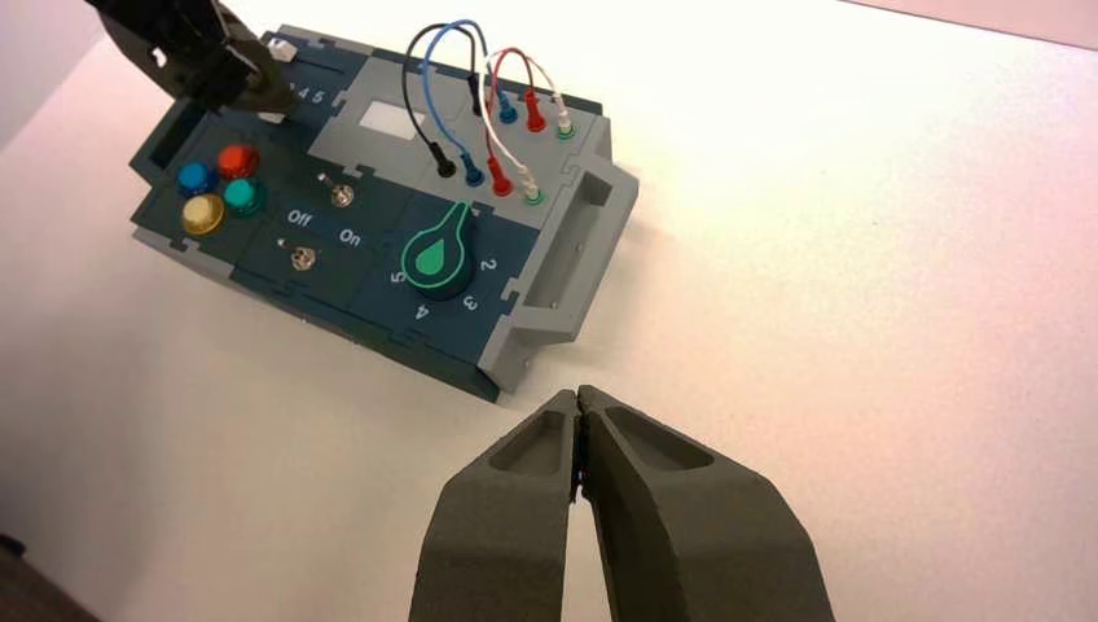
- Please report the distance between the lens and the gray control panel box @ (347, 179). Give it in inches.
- 16.0 in
